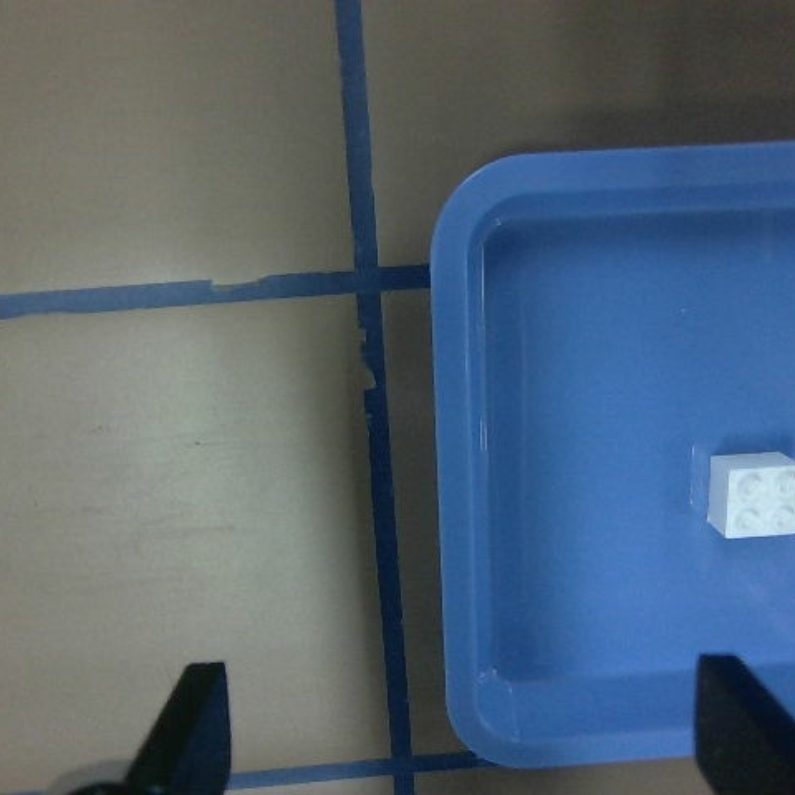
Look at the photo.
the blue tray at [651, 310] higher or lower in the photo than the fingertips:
higher
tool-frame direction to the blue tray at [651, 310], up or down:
up
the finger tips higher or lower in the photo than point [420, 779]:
higher
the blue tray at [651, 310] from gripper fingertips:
21.6 cm
